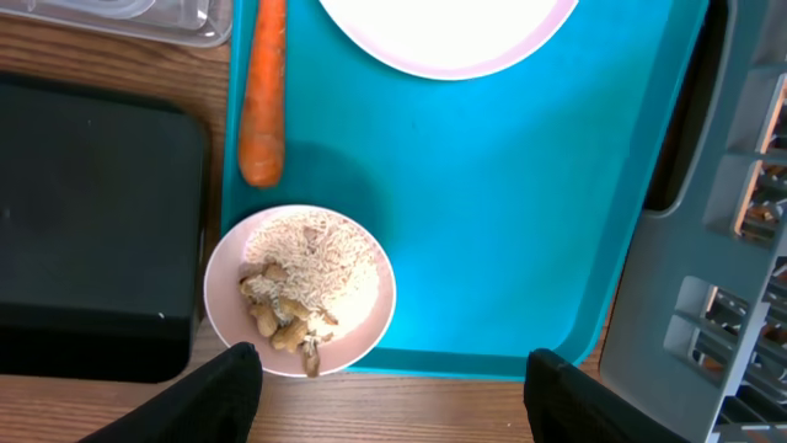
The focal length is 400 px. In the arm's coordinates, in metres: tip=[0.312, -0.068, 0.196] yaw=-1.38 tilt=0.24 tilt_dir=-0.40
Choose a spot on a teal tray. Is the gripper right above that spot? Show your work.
Teal tray: at (487, 170)
Where the gripper would land: (355, 199)
Offset right in the image ≈ 0.098 m
Offset up in the image ≈ 0.021 m
Image right, in the arm's axes = (cos(yaw), sin(yaw)) = (cos(-1.38), sin(-1.38)) = (0.190, -0.982)
Image up, in the arm's axes = (-sin(yaw), cos(yaw)) = (0.982, 0.190)
Move = offset right * image right + offset up * image up = 0.098 * (0.190, -0.982) + 0.021 * (0.982, 0.190) = (0.039, -0.092) m
Goal = tip + move = (0.312, -0.068) + (0.039, -0.092) = (0.351, -0.160) m
Length of the move = sqrt(0.039^2 + (-0.092)^2) = 0.100 m
Lined up (within 0.02 m)? 0.100 >= 0.02, so no
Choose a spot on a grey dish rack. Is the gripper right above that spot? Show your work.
Grey dish rack: at (695, 351)
Where the gripper would land: (355, 199)
Offset right in the image ≈ 0.231 m
Offset up in the image ≈ -0.097 m
Image right, in the arm's axes = (cos(yaw), sin(yaw)) = (cos(-1.38), sin(-1.38)) = (0.190, -0.982)
Image up, in the arm's axes = (-sin(yaw), cos(yaw)) = (0.982, 0.190)
Move = offset right * image right + offset up * image up = 0.231 * (0.190, -0.982) + (-0.097) * (0.982, 0.190) = (-0.051, -0.245) m
Goal = tip + move = (0.312, -0.068) + (-0.051, -0.245) = (0.261, -0.313) m
Length of the move = sqrt((-0.051)^2 + (-0.245)^2) = 0.250 m
Lined up (within 0.02 m)? 0.250 >= 0.02, so no
